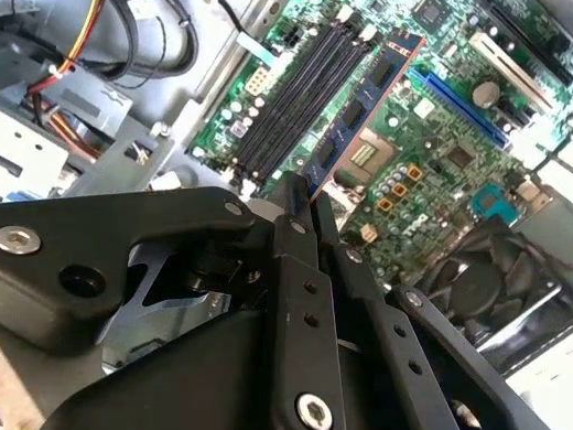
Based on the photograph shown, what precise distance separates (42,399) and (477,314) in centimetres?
28.9

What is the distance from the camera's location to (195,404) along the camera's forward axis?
64 millimetres

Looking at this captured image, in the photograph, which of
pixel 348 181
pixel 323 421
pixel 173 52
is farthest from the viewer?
pixel 348 181

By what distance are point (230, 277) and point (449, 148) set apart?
0.299 meters

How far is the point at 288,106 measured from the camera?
0.337m

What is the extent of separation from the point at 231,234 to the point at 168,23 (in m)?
0.274

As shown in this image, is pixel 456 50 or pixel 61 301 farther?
pixel 456 50

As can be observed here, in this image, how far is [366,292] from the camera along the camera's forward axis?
10.8 cm

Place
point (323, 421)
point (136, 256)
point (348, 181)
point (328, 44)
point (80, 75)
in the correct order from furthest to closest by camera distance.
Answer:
point (348, 181)
point (328, 44)
point (80, 75)
point (136, 256)
point (323, 421)

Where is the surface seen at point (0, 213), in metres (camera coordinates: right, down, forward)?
(-0.048, 0.000, 0.073)

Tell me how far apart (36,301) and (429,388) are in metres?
0.067

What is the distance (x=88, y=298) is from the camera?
6.7 centimetres

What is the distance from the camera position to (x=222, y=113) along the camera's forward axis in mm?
337

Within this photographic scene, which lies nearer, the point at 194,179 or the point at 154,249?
the point at 154,249

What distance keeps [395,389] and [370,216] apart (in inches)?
12.62

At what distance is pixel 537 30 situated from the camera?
0.314 meters

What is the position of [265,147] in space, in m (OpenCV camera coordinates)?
(-0.017, -0.055, 0.353)

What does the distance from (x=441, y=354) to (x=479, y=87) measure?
11.22 inches

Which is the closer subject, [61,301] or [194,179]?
[61,301]

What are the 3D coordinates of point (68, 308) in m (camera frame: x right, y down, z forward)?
(-0.032, 0.014, 0.064)

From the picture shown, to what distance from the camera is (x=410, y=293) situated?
119 millimetres

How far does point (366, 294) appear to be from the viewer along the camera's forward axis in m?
0.107

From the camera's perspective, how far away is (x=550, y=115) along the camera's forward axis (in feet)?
1.132
